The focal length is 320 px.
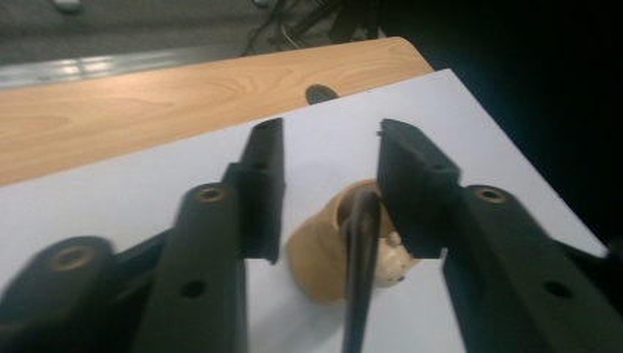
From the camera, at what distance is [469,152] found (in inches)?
16.66

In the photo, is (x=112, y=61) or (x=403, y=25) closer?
(x=112, y=61)

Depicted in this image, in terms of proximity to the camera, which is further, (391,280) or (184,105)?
(184,105)

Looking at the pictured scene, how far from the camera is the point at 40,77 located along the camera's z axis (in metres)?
0.91

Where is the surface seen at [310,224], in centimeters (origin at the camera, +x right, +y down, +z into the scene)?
(0.1, 3.4, 22.5)

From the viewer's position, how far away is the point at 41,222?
0.673 ft

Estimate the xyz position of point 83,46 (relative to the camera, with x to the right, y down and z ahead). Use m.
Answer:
(-0.727, -0.415, 1.009)

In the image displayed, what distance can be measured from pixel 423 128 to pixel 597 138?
0.68 m

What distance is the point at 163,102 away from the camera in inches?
12.07

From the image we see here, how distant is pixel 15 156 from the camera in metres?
0.23

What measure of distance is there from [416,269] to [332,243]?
139mm

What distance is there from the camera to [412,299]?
0.921ft

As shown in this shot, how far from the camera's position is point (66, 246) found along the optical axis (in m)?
0.06

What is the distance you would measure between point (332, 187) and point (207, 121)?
140mm

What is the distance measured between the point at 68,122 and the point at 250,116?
0.16 meters

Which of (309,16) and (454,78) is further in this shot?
(309,16)

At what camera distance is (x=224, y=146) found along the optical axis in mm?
285

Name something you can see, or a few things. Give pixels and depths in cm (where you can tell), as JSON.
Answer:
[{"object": "thin dark strip", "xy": [360, 264]}, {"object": "cup", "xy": [323, 253], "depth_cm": 20.8}]
